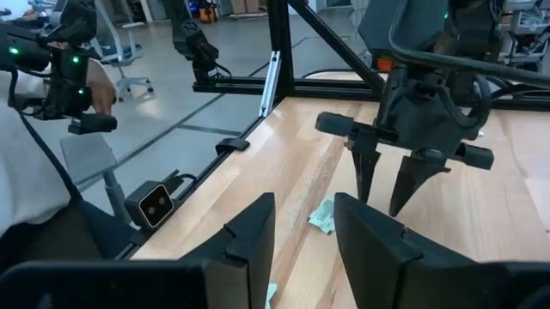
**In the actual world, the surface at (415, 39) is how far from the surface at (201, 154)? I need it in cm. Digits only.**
201

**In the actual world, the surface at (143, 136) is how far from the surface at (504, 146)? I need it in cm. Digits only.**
257

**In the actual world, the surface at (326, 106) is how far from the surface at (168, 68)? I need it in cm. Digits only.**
424

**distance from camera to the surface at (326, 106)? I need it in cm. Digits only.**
61

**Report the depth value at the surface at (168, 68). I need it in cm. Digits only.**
426

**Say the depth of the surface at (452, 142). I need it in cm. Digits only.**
24

